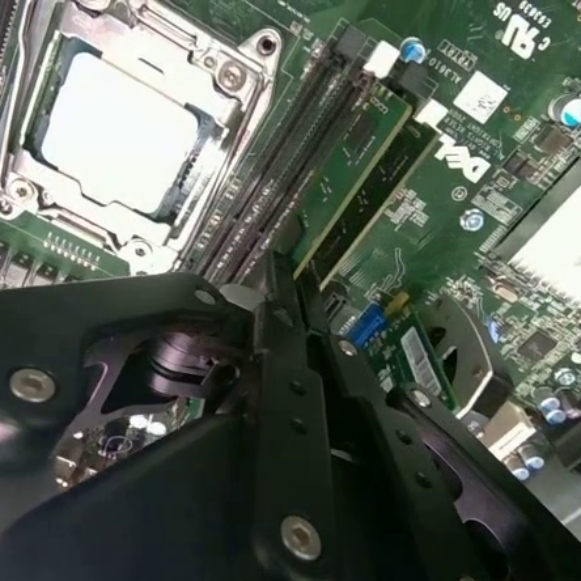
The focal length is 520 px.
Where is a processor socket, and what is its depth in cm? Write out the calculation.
Pixel: (138, 107)
Edge pixels: (11, 99), (237, 160)
Size in the image = √((237 - 11)² + (160 - 99)²) = 234 px
True size ≈ 7.6 cm
Depth = focal length × true size / size in the image = 520 × 7.6 / 234 = 16.9 cm
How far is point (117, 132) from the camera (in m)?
0.167
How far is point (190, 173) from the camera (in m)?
0.176
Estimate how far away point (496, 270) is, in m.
0.195
